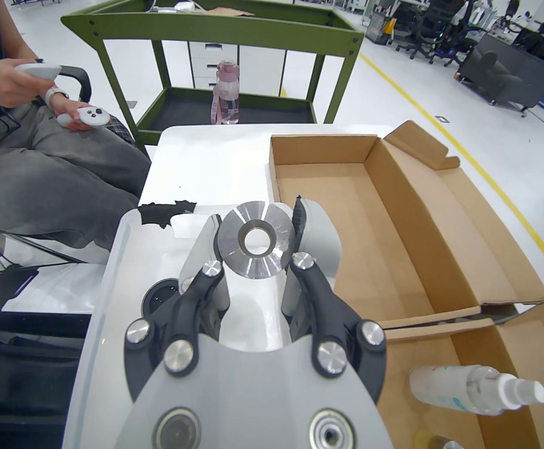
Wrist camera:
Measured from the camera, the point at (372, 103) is 185.6 cm away.
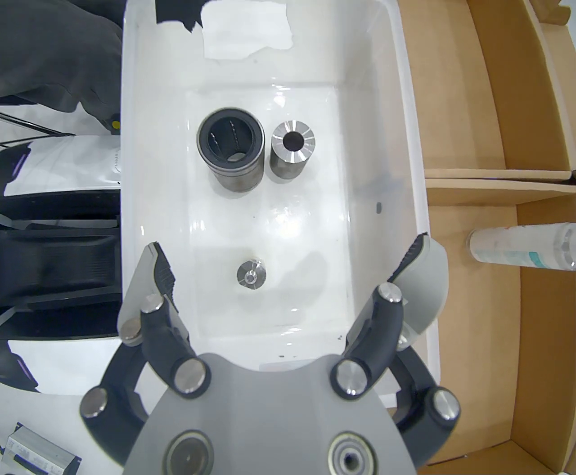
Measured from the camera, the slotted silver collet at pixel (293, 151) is 19.7 cm away.
